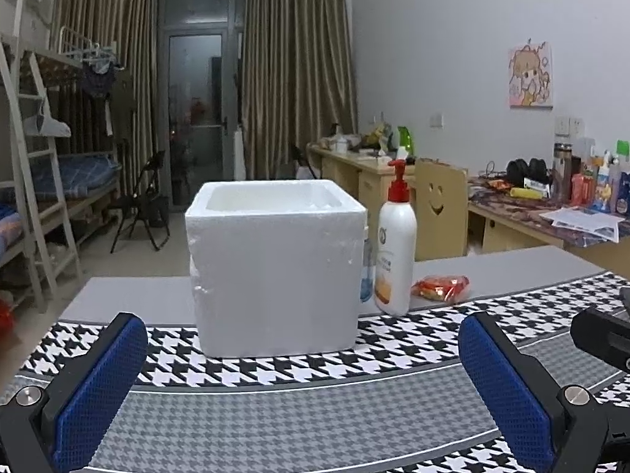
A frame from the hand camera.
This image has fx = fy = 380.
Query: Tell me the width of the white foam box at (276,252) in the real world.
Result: about 6.6 inches
